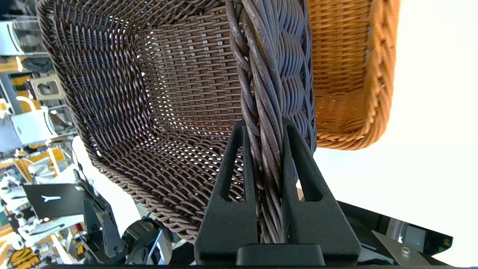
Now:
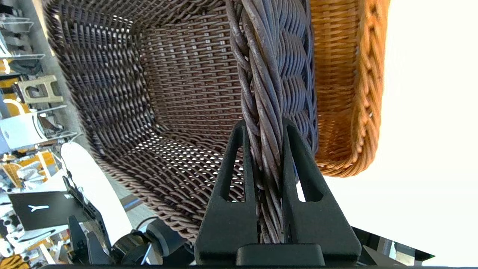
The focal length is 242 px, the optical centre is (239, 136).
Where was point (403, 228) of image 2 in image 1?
[415, 209]
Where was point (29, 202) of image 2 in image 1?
[42, 193]
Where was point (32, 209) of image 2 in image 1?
[45, 199]
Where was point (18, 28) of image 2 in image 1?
[30, 26]
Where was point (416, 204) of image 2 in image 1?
[428, 184]
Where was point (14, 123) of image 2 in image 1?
[26, 120]
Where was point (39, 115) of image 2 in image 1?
[50, 111]
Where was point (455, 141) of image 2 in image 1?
[469, 118]
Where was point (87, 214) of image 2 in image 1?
[97, 206]
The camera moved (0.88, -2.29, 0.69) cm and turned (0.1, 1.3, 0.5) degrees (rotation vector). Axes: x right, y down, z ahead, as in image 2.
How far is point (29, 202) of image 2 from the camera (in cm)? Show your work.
Same point in image 1: (42, 193)
Lens distortion: small
With the camera's turn undone = (42, 193) rotated by (-0.1, -1.3, -0.5) degrees = (33, 196)
Shift in y = 196 − 202 = -6 px, too small to triangulate
Estimated depth ≈ 99.1 cm
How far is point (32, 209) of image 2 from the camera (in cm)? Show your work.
Same point in image 1: (45, 199)
Lens distortion: small
With the camera's turn undone = (45, 199) rotated by (-0.1, -1.3, -0.5) degrees = (36, 202)
Shift in y = 202 − 209 = -7 px, too small to triangulate
Estimated depth ≈ 96.3 cm
